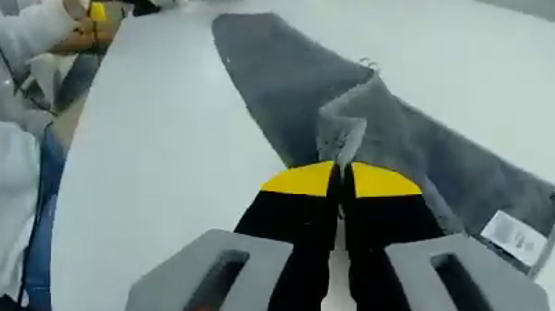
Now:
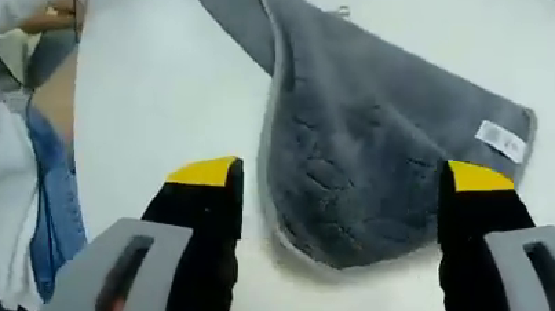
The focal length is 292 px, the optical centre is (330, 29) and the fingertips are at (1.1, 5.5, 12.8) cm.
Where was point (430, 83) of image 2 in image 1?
[447, 162]
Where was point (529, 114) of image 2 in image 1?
out of view
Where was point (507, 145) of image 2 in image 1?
[520, 244]
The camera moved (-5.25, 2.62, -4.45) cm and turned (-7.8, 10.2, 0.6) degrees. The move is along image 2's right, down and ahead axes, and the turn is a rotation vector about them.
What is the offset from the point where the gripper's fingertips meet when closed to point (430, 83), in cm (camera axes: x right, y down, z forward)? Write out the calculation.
In image 1: (447, 162)
Lens distortion: too large to triangulate
Estimated depth ~ 31.6 cm
Right of the camera ~ 11.4 cm
Down from the camera ~ 6.2 cm
Offset = (right, down, depth) - fingertips = (11.4, 6.2, 31.6) - (1.1, 5.5, 12.8) = (10.3, 0.7, 18.8) cm
Between the fingers? no
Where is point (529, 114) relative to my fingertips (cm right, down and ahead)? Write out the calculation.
In image 1: out of view, so can't triangulate
Estimated depth ~ 25.6 cm
Right of the camera ~ 21.8 cm
Down from the camera ~ 9.4 cm
Offset = (right, down, depth) - fingertips = (21.8, 9.4, 25.6) - (1.1, 5.5, 12.8) = (20.7, 3.9, 12.8) cm
Between the fingers? no
